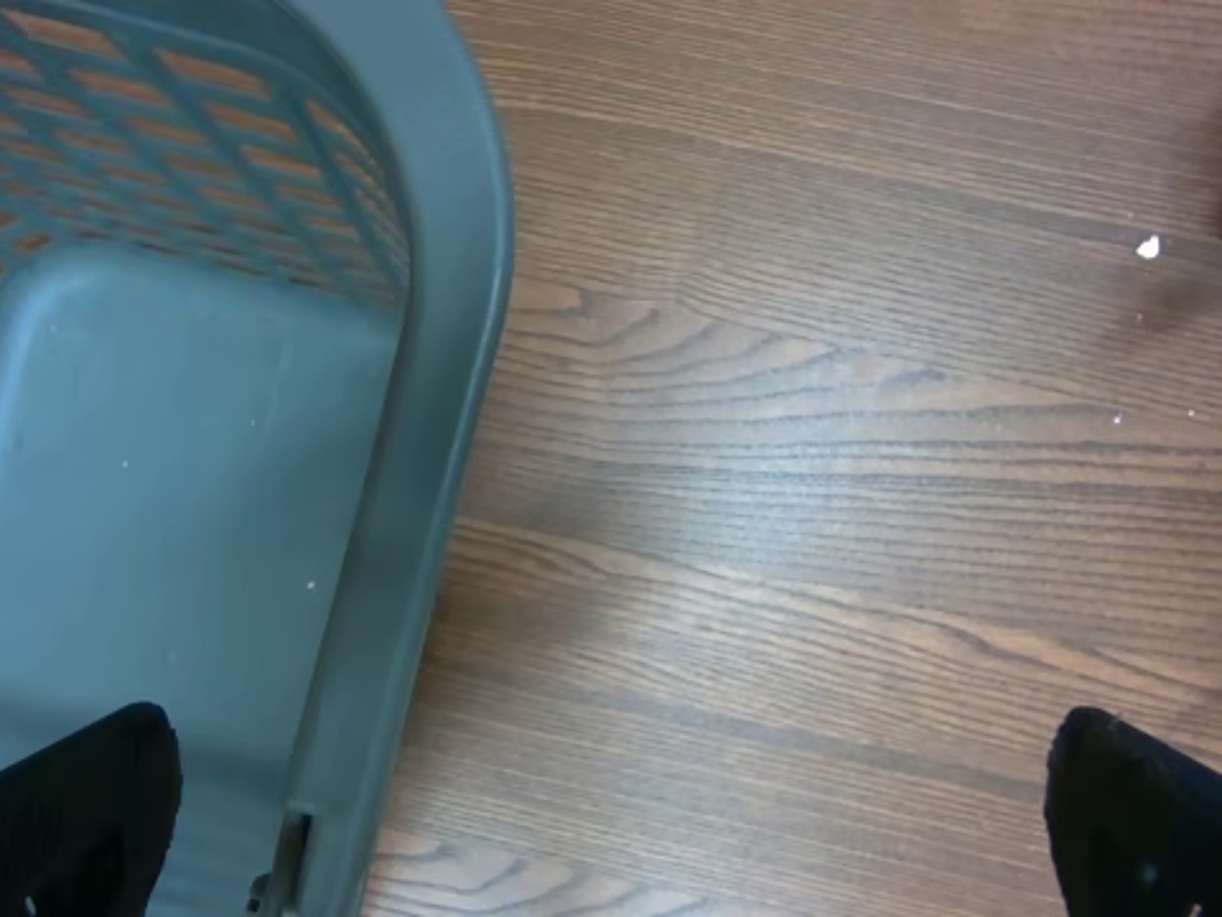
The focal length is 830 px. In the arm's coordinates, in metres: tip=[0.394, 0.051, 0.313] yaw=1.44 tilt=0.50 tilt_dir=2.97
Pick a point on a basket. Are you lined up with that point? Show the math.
Basket: at (148, 205)
Spot straight below the gripper: (585, 553)
Error right in the image: about -0.176 m
Error up in the image: about 0.142 m
Image right, in the arm's axes = (cos(yaw), sin(yaw)) = (cos(1.44), sin(1.44)) = (0.130, 0.991)
Image up, in the arm's axes = (-sin(yaw), cos(yaw)) = (-0.991, 0.130)
Move = error right * image right + error up * image up = -0.176 * (0.130, 0.991) + 0.142 * (-0.991, 0.130) = (-0.164, -0.156) m
New position = tip + move = (0.394, 0.051) + (-0.164, -0.156) = (0.230, -0.105) m
Length of the move = sqrt((-0.164)^2 + (-0.156)^2) = 0.226 m
Lined up (within 0.02 m)? 0.226 >= 0.02, so no
